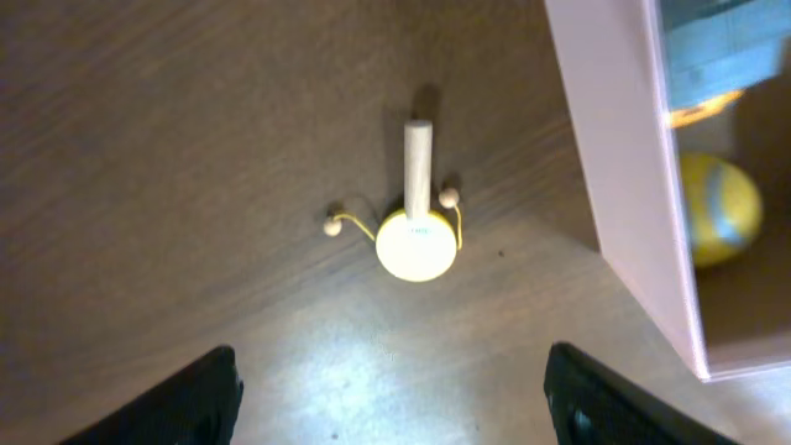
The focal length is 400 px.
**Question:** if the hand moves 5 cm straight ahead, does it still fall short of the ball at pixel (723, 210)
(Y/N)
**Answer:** Y

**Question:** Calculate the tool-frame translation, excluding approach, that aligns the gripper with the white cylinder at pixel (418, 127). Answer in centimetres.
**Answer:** right 1.2 cm, then up 2.4 cm

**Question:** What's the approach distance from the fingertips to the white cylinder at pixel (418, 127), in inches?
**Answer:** 5.6 in

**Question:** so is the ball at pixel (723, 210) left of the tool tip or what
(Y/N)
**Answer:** N

